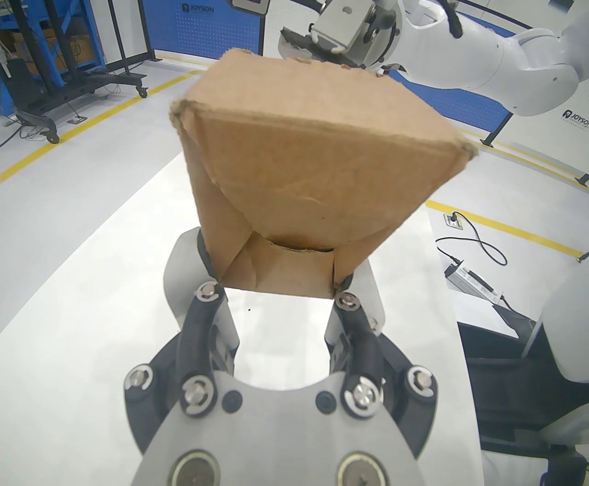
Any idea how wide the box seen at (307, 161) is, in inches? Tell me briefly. About 4.0 inches, judging by the image.
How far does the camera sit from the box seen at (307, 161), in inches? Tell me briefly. About 2.4 inches.
